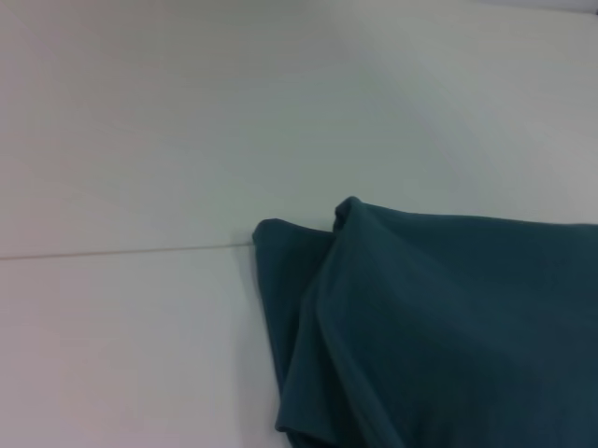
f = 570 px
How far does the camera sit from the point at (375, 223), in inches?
14.6 inches

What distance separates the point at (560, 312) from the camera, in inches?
13.0 inches

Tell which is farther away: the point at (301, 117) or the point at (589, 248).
the point at (301, 117)

